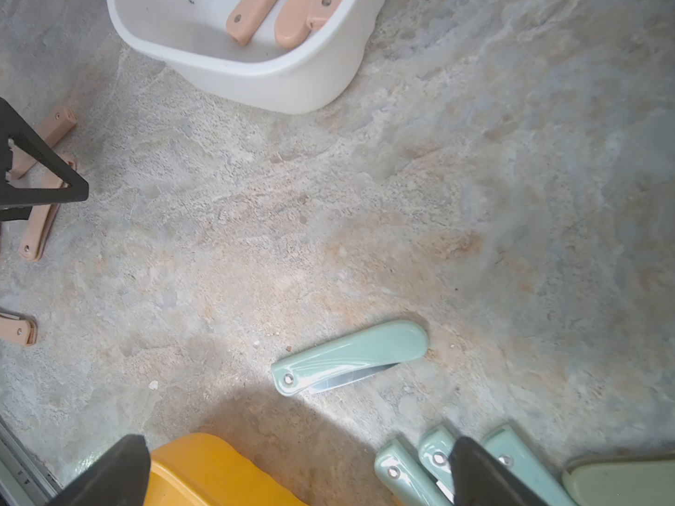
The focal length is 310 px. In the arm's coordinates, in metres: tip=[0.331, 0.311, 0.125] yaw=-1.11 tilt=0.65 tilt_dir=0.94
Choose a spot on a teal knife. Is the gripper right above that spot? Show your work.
Teal knife: at (347, 360)
Where the gripper would land: (354, 374)
Gap right in the picture ≈ -0.005 m
Gap up in the picture ≈ 0.008 m
Picture right, in the arm's axes = (cos(yaw), sin(yaw)) = (cos(-1.11), sin(-1.11)) = (0.445, -0.896)
Picture up, in the arm's axes = (-sin(yaw), cos(yaw)) = (0.896, 0.445)
Move = gap right × picture right + gap up × picture up = -0.005 × (0.445, -0.896) + 0.008 × (0.896, 0.445) = (0.005, 0.008) m
Target = tip + move = (0.331, 0.311) + (0.005, 0.008) = (0.336, 0.319) m
Length of the move = √(0.005² + 0.008²) = 0.009 m
Lined up (within 0.02 m)? 0.009 < 0.02, so yes
